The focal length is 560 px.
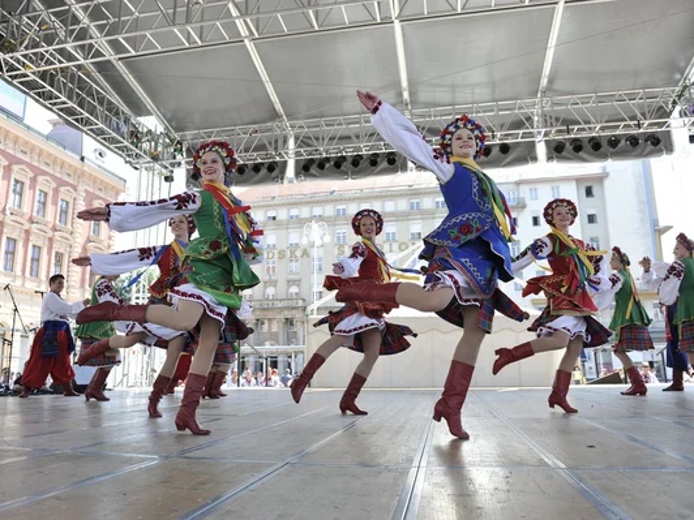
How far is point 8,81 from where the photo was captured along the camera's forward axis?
27.4ft

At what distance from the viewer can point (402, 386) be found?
36.1 feet

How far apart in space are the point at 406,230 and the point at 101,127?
2806cm

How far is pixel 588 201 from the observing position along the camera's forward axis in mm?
37349

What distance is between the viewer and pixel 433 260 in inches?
95.8

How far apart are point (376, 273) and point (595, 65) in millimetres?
7363

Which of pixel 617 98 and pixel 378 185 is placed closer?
pixel 617 98

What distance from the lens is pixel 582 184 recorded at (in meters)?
37.6

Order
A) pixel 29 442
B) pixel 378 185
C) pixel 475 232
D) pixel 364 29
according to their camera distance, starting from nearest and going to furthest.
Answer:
pixel 29 442 → pixel 475 232 → pixel 364 29 → pixel 378 185

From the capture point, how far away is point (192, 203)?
8.27ft

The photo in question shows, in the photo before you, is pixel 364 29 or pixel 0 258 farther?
pixel 0 258

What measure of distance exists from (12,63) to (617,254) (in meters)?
8.52

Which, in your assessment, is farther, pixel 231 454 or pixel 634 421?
pixel 634 421

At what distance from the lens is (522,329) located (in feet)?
36.2

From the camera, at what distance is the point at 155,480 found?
1272 millimetres

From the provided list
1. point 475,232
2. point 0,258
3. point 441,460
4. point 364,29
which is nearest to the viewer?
point 441,460

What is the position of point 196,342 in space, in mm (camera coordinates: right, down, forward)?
(-1136, 620, 4193)

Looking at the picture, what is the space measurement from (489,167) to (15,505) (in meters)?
11.1

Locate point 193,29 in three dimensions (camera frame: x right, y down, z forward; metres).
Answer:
(-2.42, -3.65, 8.78)

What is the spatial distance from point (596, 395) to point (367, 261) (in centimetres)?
315

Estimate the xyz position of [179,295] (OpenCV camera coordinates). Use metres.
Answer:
(-0.75, 0.16, 2.48)

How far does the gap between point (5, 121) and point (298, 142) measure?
14003mm

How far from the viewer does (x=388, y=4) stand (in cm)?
821
